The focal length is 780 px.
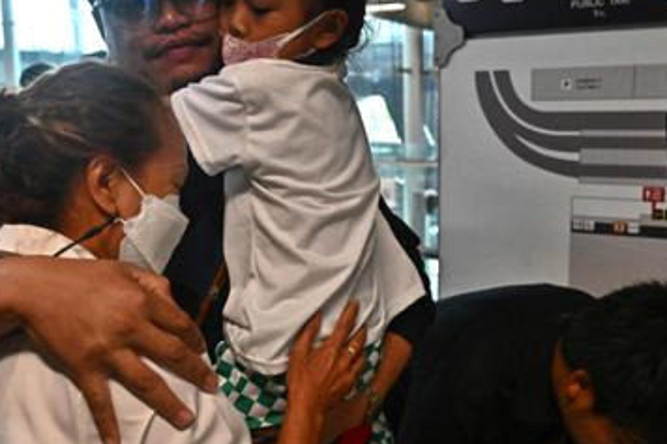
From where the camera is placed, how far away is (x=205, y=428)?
80cm

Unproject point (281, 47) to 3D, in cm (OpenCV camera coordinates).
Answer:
(-7, -25, 111)

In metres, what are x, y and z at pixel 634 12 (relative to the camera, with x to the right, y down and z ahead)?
(0.76, -0.53, 1.97)

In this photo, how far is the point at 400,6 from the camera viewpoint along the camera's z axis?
7245 mm

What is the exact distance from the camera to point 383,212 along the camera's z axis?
1287 millimetres

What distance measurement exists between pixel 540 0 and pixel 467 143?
0.44 m

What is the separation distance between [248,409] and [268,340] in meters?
0.12

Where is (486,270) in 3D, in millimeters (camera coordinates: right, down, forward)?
(445, 142, 2260)

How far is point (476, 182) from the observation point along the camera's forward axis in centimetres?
226

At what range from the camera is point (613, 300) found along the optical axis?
4.71 feet

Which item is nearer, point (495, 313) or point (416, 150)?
point (495, 313)

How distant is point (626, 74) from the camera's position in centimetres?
200

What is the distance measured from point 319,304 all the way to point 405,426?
26.0 inches

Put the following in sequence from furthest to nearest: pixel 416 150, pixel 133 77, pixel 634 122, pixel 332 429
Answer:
pixel 416 150
pixel 634 122
pixel 332 429
pixel 133 77

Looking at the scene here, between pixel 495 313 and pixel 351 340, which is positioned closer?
pixel 351 340

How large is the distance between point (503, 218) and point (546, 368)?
804mm

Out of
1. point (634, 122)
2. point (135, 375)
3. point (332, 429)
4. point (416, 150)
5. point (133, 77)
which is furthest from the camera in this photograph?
point (416, 150)

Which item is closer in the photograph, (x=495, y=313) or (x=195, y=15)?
(x=195, y=15)

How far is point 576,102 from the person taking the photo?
2.08 metres

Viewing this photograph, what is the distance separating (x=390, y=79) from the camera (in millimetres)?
7387

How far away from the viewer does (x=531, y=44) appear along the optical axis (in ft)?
7.03

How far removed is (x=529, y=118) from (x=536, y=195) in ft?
0.70

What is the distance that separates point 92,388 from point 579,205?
5.33 feet
